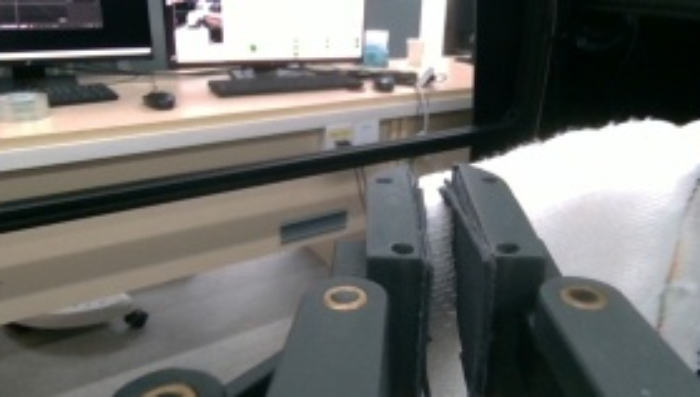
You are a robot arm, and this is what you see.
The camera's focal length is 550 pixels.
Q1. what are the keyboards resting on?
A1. The keyboards are on the desk.

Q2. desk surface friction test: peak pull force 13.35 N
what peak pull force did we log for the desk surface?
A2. The logged peak pull force was 13.35 N.

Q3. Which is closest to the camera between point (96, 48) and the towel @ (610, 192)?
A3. The towel @ (610, 192).

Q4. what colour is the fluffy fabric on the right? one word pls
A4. White

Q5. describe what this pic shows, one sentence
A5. A dark gripper's two fingers are in front of a white fluffy fabric, with a desk holding monitors, keyboards and mice in the background.

